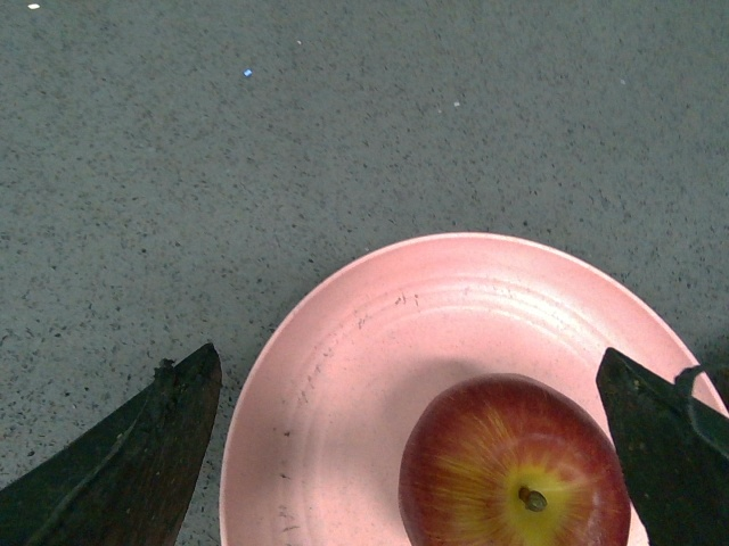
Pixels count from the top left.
Give the lateral move that would center the gripper on the plate at column 434, row 312. Round it.

Close to 1 in to the right.

To aim at the apple at column 507, row 465, where should the TCP go, across and up or down? Round it.

Roughly 1 in to the right and 2 in down.

Along the line the hand is pointing, how far ahead of the fingertips does the plate at column 434, row 312 lie? Round it.

4 in.

